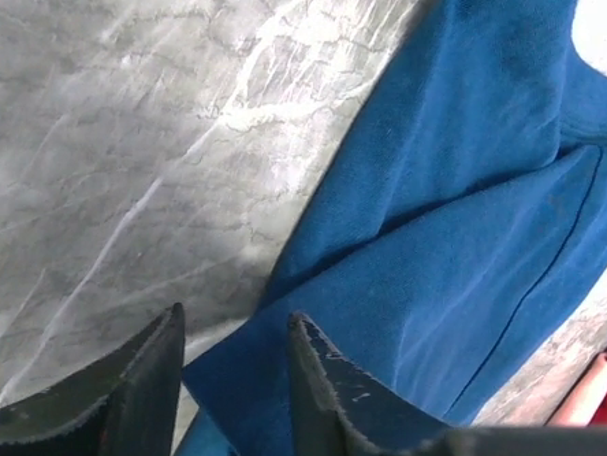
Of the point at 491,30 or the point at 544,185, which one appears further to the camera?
the point at 544,185

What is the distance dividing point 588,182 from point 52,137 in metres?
0.222

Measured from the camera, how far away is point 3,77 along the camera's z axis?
98 millimetres

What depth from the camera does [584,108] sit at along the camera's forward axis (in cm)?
23.3

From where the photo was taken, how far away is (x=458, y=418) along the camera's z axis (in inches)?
11.26

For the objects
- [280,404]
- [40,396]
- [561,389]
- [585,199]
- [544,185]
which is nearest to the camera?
[40,396]

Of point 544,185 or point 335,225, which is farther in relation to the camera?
point 544,185

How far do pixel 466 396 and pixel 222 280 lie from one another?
176 mm

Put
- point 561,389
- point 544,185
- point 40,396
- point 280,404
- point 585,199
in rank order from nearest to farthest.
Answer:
point 40,396 → point 280,404 → point 544,185 → point 585,199 → point 561,389

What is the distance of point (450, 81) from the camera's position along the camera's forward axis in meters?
0.167

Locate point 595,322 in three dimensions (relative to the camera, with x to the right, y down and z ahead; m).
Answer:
(0.224, 0.073, 0.428)

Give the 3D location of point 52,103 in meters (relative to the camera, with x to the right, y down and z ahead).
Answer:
(-0.051, -0.025, 0.106)

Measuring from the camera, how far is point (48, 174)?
0.112 metres

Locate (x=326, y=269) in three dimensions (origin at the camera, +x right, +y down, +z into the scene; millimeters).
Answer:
(7, 13, 170)

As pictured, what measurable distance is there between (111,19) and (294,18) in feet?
0.150

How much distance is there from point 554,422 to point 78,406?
0.521 meters

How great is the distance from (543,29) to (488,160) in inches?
2.00

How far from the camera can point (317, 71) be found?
144 millimetres

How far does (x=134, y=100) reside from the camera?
117 millimetres

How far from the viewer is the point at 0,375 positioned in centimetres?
12.8

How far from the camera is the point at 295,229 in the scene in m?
0.169

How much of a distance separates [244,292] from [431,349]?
0.309 ft

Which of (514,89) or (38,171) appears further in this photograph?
(514,89)
